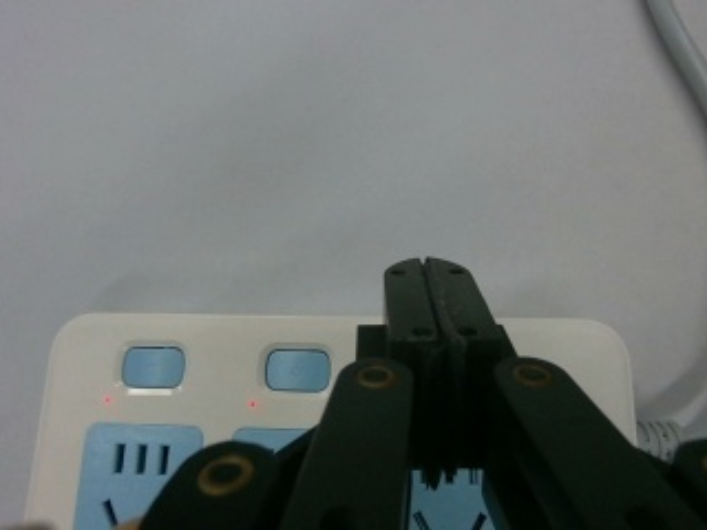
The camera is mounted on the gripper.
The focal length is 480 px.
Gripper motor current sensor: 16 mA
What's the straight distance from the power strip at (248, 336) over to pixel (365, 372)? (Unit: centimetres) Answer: 7.4
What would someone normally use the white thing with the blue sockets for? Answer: It is normally used to plug in several electrical devices at once.
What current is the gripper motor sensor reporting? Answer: The gripper motor sensor is reporting 16 mA.
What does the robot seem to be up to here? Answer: Possibly pressing a power strip switch
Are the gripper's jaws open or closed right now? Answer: The gripper's jaws are closed together.
